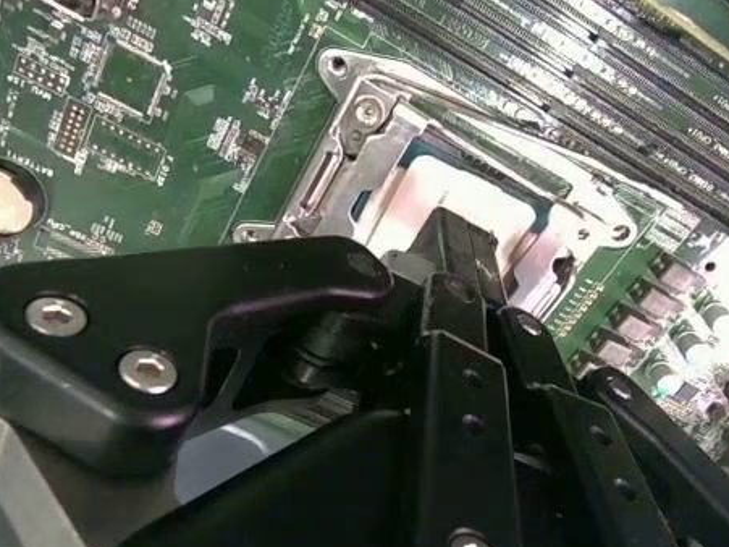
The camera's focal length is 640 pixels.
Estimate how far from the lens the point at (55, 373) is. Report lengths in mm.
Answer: It's 69mm away.
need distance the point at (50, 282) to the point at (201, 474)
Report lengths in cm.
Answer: Best guess: 13.8cm.
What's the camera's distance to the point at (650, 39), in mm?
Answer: Approximately 160mm.
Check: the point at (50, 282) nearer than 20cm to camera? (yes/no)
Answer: yes
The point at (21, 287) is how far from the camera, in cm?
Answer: The point at (21, 287) sits about 7.7cm away.
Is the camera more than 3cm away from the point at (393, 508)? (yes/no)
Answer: yes
